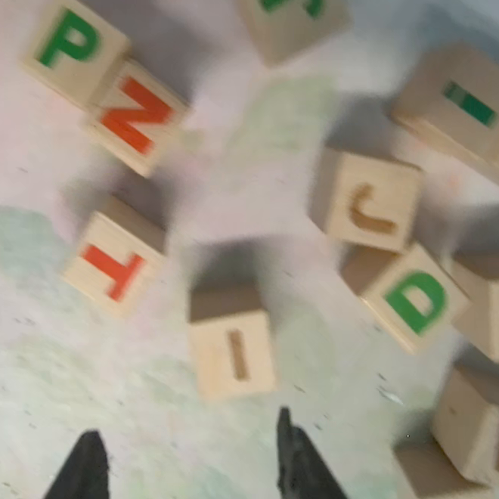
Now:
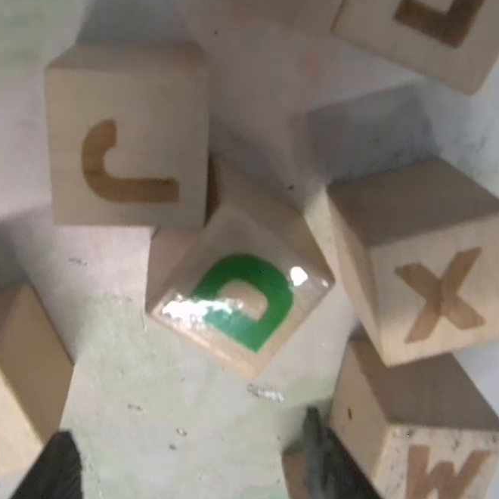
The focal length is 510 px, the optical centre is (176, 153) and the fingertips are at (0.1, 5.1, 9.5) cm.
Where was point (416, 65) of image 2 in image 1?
out of view
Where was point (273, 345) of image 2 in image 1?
[429, 332]
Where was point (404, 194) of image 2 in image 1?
out of view
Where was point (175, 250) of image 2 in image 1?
[382, 264]
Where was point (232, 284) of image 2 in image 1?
[411, 289]
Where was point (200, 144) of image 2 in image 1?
[412, 206]
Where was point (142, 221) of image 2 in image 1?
[373, 241]
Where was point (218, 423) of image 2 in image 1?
[353, 414]
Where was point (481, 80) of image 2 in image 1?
out of view
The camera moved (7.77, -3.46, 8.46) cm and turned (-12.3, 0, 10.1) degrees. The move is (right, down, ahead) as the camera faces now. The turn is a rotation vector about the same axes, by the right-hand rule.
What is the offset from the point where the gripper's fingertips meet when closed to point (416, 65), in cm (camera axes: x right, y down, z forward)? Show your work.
Same point in image 1: out of view, so can't triangulate
Estimated depth ≈ 9.1 cm
Right of the camera = (x - centre x) × depth / focal length = (416 - 176) × 9.1 / 510 = 4.3 cm
Down from the camera = (y - centre y) × depth / focal length = (65 - 153) × 9.1 / 510 = -1.6 cm
Offset = (right, down, depth) - fingertips = (4.3, -1.6, 9.1) - (0.1, 5.1, 9.5) = (4.2, -6.7, -0.4) cm
Between the fingers? no
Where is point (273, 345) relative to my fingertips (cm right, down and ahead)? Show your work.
Same point in image 1: (429, 332)
Lens distortion: small
Corrected for the turn = (429, 332) rotated by (12.3, 0, -10.1) degrees = (436, 172)
Shift in y = 172 - 345 = -173 px
Pixels from centre = 172 - 153 = 19 px
Depth = (focal length × move down - pixels from centre × move ahead) / shift = (510 × (-3.46) - 19 × 8.46) / (-173) = (-1764.6 - 160.74) / (-173) = -1925.34 / (-173) = 11.1 cm
Right of the camera ≈ 2.1 cm
Down from the camera ≈ 3.9 cm
Offset = (right, down, depth) - fingertips = (2.1, 3.9, 11.1) - (0.1, 5.1, 9.5) = (2.0, -1.2, 1.6) cm
Between the fingers? no
